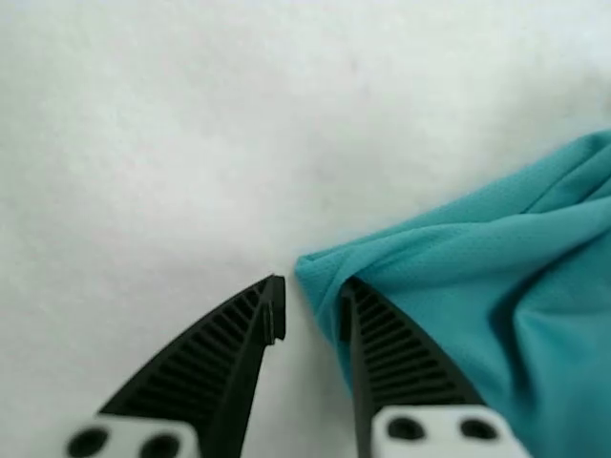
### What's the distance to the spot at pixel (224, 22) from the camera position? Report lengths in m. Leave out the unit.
0.13

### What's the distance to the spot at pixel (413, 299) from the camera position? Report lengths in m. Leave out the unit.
0.13

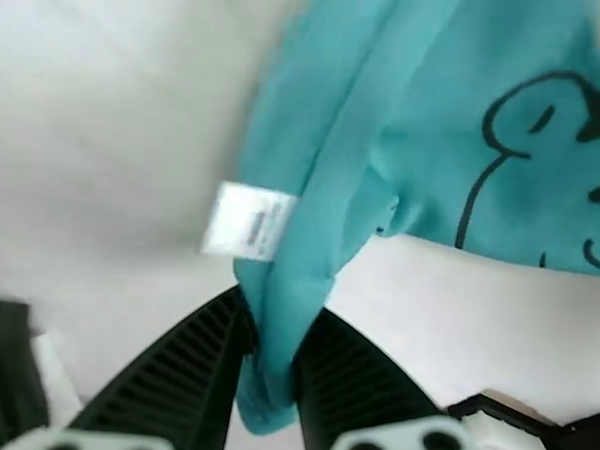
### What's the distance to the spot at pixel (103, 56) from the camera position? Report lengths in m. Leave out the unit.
0.12

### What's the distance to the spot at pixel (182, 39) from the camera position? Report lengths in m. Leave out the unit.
0.12

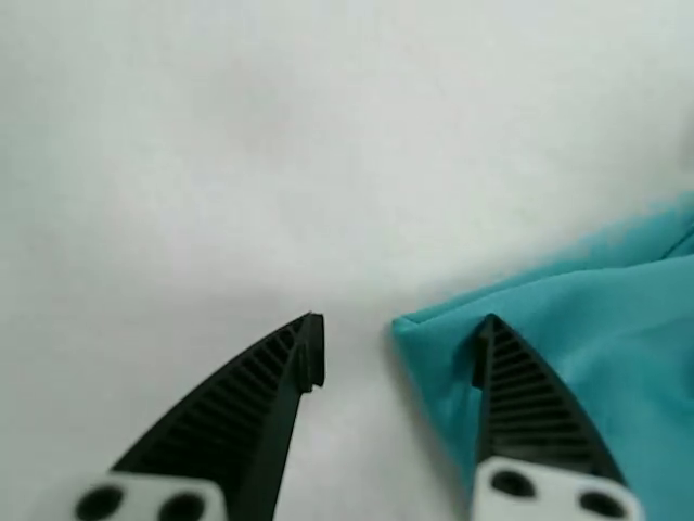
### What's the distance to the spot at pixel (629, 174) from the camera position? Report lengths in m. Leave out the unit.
0.13

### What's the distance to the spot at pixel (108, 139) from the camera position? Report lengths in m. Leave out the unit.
0.14

